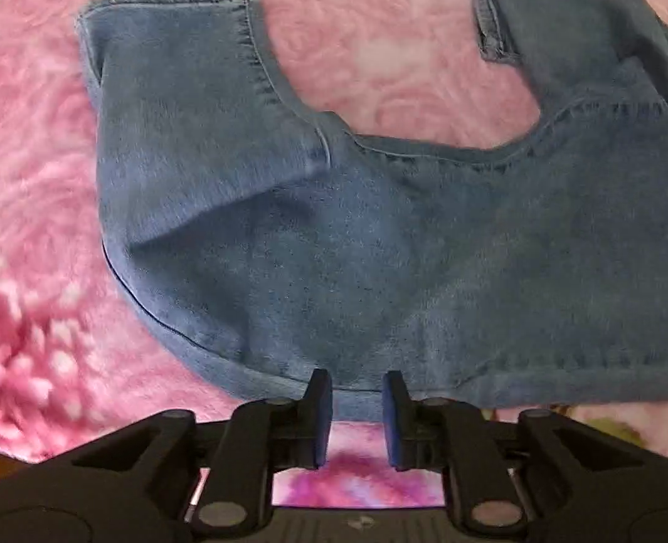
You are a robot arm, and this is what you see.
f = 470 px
pixel 458,208 camera range: 11.6 in.
range to pixel 462,91: 13.3 in.
pixel 341,278 distance from viewpoint: 10.9 in.
pixel 653,515 range from camera: 2.0 in.
camera proximity pixel 391,208 vs pixel 404,518: Pixel 404,518.
